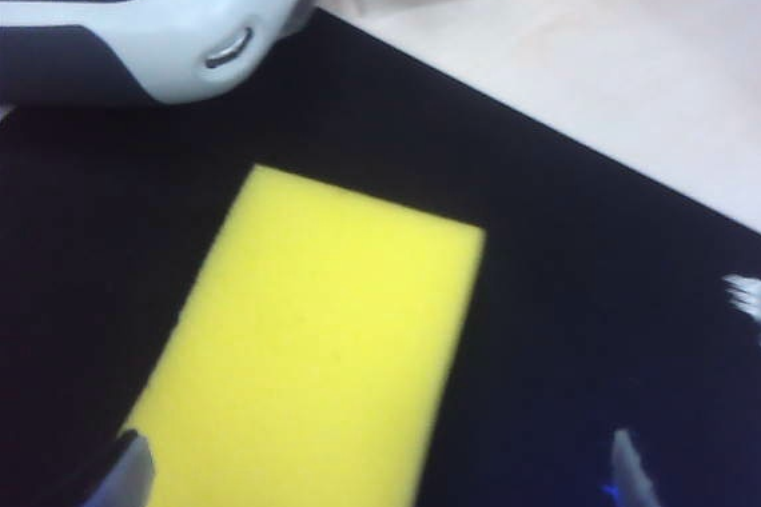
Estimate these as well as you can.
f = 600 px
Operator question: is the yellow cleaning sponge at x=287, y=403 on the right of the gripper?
No.
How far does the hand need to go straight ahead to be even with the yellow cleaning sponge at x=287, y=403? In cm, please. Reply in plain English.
Looking down the gripper's axis, the fingertips are behind the yellow cleaning sponge at x=287, y=403 by 3.4 centimeters.
